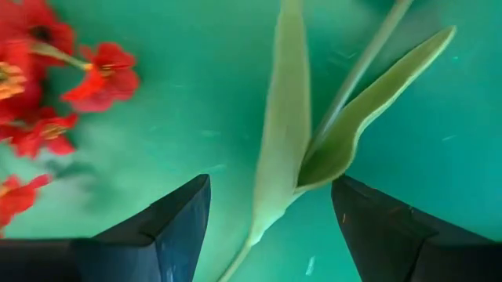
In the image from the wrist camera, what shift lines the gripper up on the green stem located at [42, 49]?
Left 105 millimeters and up 53 millimeters

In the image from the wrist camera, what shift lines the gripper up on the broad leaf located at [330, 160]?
Right 21 millimeters and up 12 millimeters

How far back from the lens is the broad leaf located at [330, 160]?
About 101 millimeters

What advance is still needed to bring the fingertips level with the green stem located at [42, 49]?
About 26 millimeters

